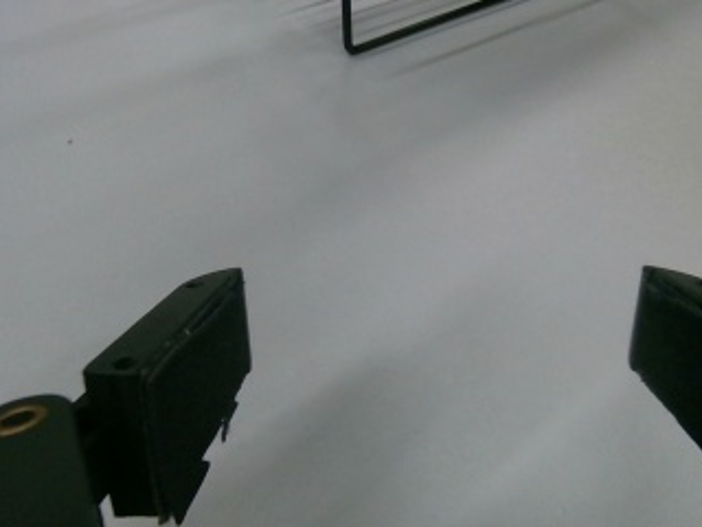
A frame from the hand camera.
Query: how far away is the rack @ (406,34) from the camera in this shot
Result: Approximately 24.5 cm.
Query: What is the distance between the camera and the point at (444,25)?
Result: Approximately 25.1 cm.
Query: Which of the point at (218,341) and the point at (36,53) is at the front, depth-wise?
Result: The point at (218,341).
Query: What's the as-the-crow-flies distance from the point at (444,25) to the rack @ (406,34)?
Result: Approximately 2.3 cm.
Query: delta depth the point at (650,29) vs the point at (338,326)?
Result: Approximately 10.2 cm.
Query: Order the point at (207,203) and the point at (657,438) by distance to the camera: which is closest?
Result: The point at (657,438).
